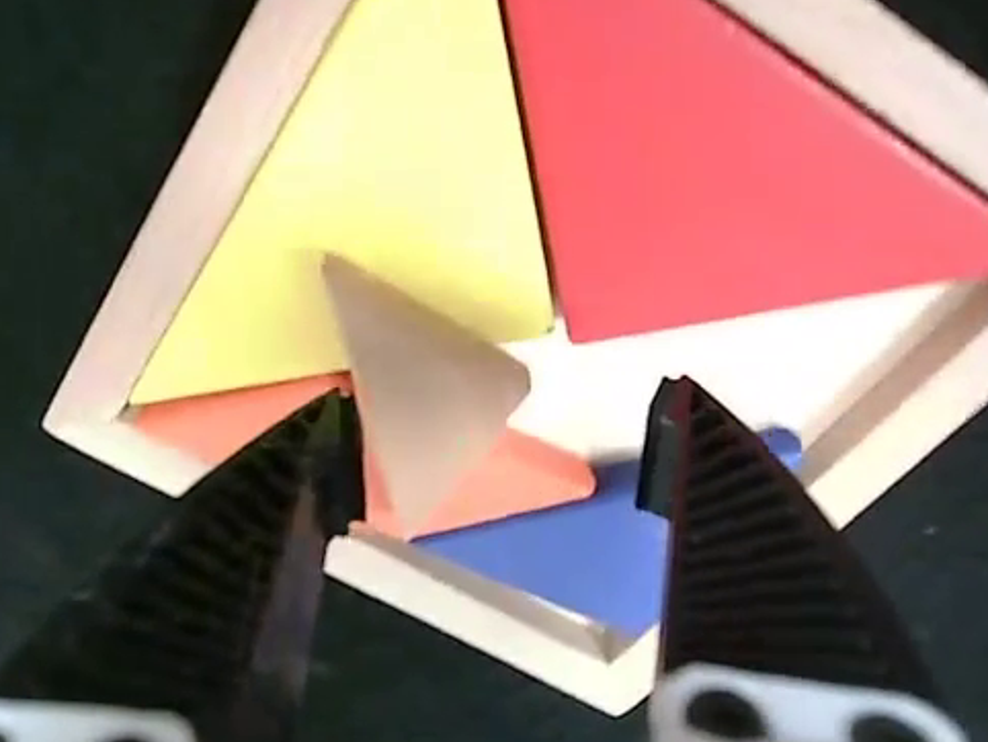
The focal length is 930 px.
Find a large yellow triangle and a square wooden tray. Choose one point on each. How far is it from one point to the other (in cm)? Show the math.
Large yellow triangle: at (378, 140), depth ≈ 13.2 cm
Square wooden tray: at (240, 62), depth ≈ 12.6 cm
Gap in the image plane ≈ 2.0 cm
Depth gap = 13.2 - 12.6 = 0.6 cm
Total distance = √(gap in the image plane² + depth gap²) = √(2.0² + 0.6²) = 2.1 cm
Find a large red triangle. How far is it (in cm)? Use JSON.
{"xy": [685, 160], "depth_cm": 13.3}
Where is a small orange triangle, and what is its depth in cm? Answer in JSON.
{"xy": [495, 482], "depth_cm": 16.1}
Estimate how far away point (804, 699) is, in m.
0.08
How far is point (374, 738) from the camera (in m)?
0.21
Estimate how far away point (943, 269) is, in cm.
14.1
